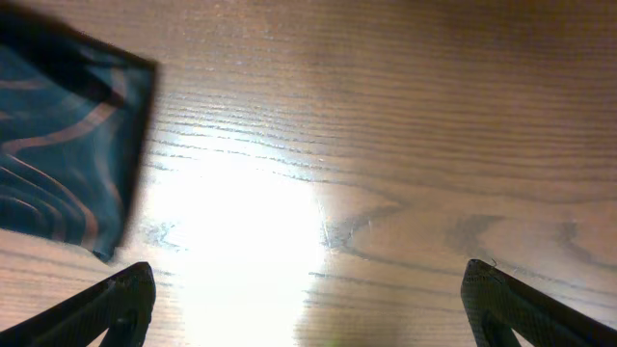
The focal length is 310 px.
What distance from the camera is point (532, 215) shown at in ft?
0.754

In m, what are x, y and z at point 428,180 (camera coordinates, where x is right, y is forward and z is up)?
(0.087, 0.221, -0.006)

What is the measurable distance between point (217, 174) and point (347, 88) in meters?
0.106

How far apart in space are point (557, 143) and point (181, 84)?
25.5 cm

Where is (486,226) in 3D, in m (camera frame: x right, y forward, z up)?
(0.136, 0.233, -0.040)

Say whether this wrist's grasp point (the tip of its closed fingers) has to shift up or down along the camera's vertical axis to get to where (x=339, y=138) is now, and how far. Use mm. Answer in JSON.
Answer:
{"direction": "up", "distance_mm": 58}

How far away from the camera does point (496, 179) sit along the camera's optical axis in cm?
22.1

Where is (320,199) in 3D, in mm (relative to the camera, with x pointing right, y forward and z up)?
(11, 225, -19)

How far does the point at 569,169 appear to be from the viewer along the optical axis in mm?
218

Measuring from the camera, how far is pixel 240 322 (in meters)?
0.263

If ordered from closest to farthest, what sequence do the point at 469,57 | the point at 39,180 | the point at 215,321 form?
the point at 469,57
the point at 39,180
the point at 215,321

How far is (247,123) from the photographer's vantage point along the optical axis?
0.681 ft

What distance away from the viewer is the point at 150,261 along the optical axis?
24.4cm

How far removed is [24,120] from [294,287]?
0.731ft

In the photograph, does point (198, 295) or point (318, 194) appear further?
point (198, 295)

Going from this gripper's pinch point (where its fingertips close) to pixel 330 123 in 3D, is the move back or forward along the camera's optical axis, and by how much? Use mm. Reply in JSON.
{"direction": "forward", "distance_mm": 112}

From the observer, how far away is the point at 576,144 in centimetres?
21.2

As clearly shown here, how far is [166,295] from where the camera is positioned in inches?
10.01

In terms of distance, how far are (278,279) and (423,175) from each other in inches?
5.38

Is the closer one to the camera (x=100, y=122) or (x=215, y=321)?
(x=100, y=122)

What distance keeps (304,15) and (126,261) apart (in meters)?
0.223

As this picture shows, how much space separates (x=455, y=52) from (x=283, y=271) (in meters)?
0.195

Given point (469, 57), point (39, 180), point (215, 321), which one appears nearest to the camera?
point (469, 57)

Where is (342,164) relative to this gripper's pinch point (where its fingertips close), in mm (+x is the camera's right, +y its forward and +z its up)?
(26, 122, 40)

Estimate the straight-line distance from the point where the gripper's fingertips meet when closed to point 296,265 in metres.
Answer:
0.155

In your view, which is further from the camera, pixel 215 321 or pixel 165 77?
pixel 215 321

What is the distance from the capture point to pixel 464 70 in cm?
19.6
